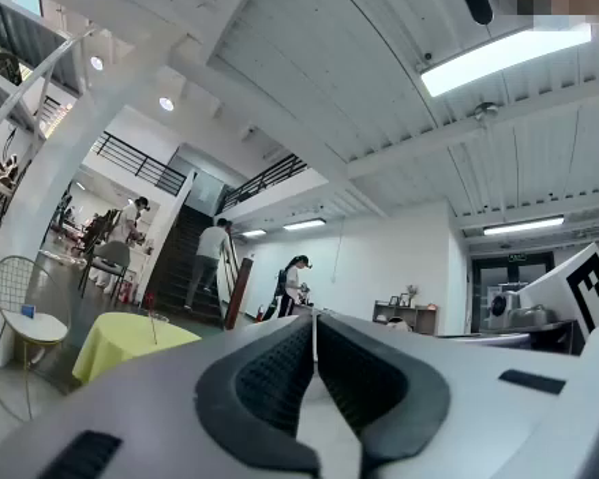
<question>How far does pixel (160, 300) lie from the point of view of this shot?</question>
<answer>Approximately 2.900 meters.</answer>
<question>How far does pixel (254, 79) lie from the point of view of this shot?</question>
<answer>Approximately 1.615 meters.</answer>
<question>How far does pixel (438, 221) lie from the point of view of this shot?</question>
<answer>Approximately 2.506 meters.</answer>
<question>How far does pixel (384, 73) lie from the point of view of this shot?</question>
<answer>Approximately 1.261 meters.</answer>
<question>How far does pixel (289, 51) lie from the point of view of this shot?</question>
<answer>Approximately 1.282 meters.</answer>
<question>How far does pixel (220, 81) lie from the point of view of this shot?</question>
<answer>Approximately 1.484 meters.</answer>
